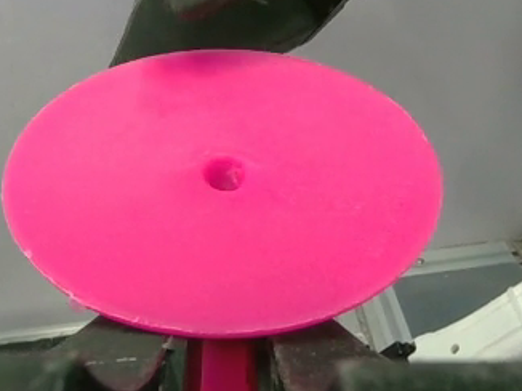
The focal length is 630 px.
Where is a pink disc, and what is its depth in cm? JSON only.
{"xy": [197, 193], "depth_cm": 10.7}
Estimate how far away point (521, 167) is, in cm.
69.2
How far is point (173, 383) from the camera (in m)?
0.078
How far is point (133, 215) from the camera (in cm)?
10.3
